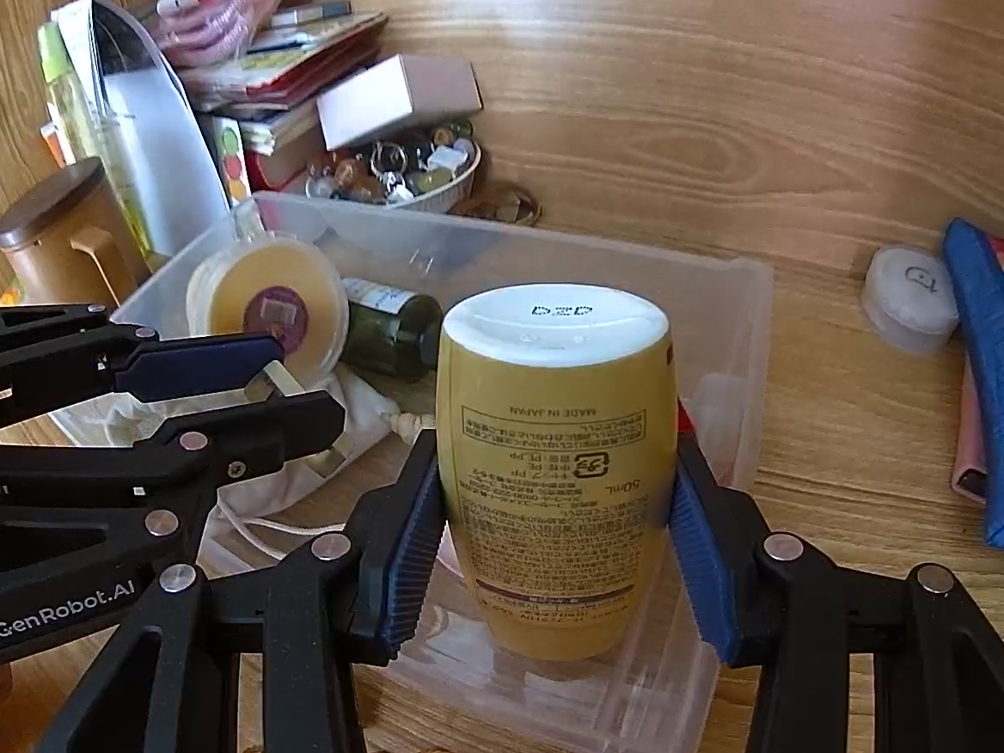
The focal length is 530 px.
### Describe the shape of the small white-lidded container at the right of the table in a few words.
Short, round cylinder

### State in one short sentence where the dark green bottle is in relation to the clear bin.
The dark green bottle is in the clear bin.

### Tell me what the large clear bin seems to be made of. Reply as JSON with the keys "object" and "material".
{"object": "large clear bin", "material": "plastic"}

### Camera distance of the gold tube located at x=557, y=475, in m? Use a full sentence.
The gold tube located at x=557, y=475 sits 0.089 meters from the camera.

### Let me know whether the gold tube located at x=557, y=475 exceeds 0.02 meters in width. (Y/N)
Y.

